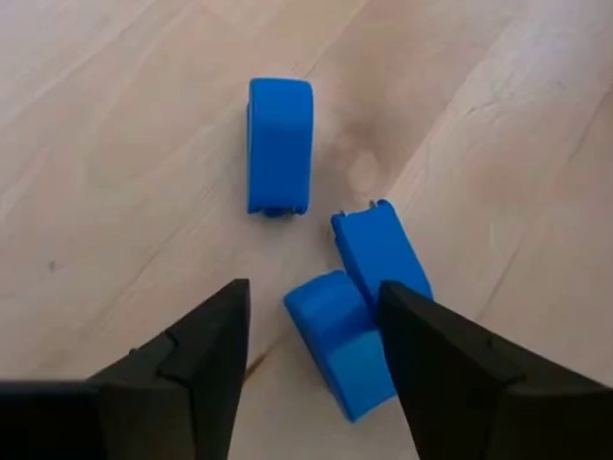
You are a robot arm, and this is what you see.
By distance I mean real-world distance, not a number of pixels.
[INFO] point (574, 233) → point (70, 367) length: 0.170 m
[INFO] depth reading for the blue stapler at (353, 300): 0.109 m
[INFO] point (450, 403) camera depth: 0.072 m
[INFO] point (174, 159) z-depth: 0.128 m
[INFO] estimated depth of point (70, 367): 0.110 m
[INFO] further back: point (276, 161) or point (574, 233): Point (574, 233)
